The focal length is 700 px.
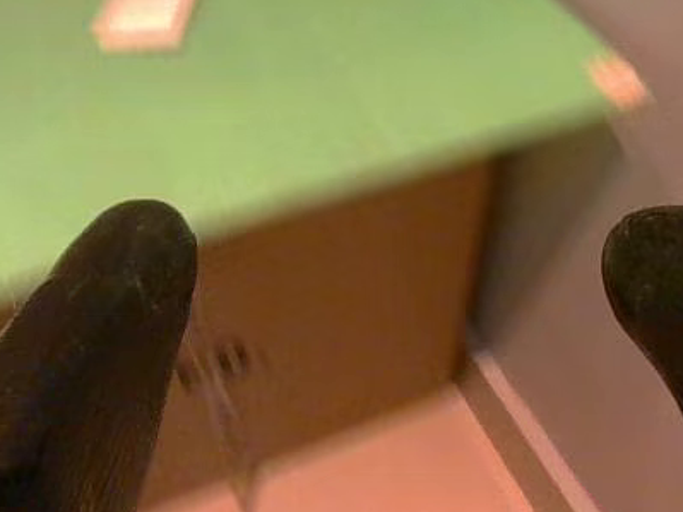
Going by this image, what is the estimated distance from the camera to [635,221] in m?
0.095

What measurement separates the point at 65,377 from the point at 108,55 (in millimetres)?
369

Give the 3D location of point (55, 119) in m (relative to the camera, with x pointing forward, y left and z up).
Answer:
(0.360, 0.150, 0.072)

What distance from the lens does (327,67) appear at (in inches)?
15.02

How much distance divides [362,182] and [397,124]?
1.52 inches

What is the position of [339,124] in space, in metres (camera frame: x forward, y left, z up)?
(0.352, 0.001, 0.068)

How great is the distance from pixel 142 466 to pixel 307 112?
0.963 ft

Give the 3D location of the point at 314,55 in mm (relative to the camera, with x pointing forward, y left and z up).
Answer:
(388, 16, 115)

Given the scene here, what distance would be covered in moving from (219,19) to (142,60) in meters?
0.056

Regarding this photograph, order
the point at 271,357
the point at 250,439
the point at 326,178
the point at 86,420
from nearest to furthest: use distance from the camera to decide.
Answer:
the point at 86,420, the point at 326,178, the point at 271,357, the point at 250,439

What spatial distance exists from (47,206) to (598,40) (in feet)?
1.039

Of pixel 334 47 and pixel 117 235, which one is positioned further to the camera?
pixel 334 47

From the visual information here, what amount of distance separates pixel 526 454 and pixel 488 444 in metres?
0.056

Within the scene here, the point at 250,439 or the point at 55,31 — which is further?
the point at 250,439

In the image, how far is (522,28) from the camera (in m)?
0.404

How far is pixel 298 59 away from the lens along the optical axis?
1.271 feet

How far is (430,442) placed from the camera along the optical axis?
0.785 metres

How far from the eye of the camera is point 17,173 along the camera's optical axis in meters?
0.335

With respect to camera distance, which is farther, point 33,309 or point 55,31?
point 55,31

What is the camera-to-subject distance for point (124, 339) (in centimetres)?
7.4

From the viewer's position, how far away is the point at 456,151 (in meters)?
0.348

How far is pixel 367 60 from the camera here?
386mm

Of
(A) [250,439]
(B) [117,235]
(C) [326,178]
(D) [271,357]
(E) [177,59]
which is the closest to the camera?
(B) [117,235]
